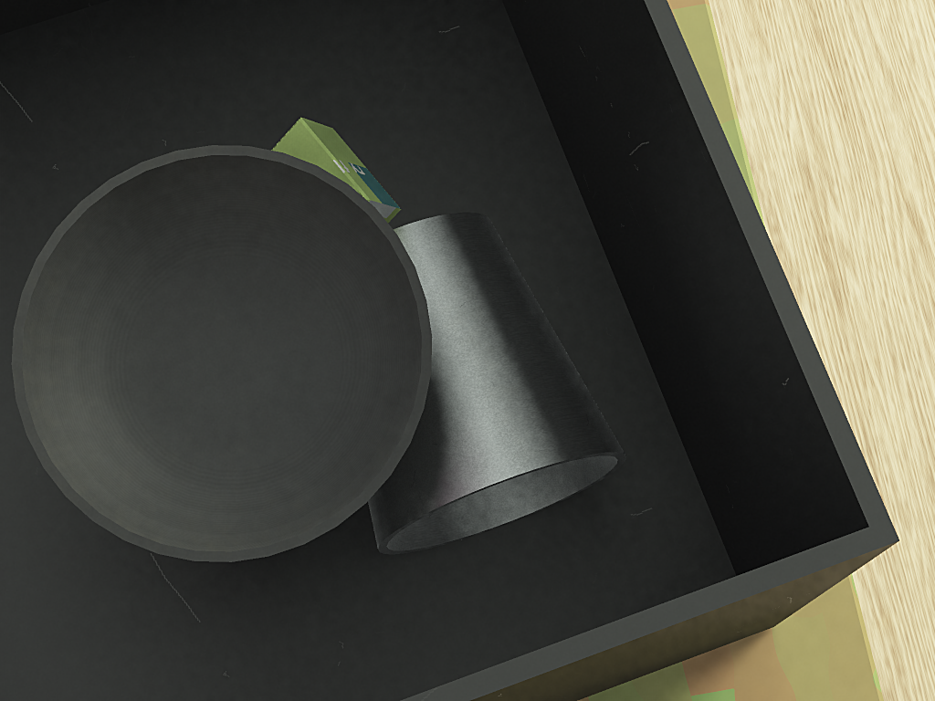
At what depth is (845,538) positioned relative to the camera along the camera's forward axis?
1.627 feet

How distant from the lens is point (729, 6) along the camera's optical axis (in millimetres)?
1562

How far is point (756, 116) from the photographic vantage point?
1.54m

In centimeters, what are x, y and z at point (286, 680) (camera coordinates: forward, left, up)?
(64.6, 6.0, -11.0)

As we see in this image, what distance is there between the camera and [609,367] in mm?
679

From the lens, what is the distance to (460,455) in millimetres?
586

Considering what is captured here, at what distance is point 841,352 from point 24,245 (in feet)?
3.02

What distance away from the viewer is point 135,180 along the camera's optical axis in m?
0.58

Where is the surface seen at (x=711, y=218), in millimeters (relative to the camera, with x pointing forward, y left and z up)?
(542, -68, 37)

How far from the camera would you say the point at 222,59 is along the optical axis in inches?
27.74

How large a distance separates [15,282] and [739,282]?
27.3 centimetres

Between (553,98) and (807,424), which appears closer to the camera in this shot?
(807,424)

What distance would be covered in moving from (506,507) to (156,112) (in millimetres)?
190

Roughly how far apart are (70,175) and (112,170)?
0.049ft

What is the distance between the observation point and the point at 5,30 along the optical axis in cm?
70.2

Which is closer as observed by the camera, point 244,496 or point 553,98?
point 244,496

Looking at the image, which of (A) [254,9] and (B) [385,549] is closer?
(B) [385,549]

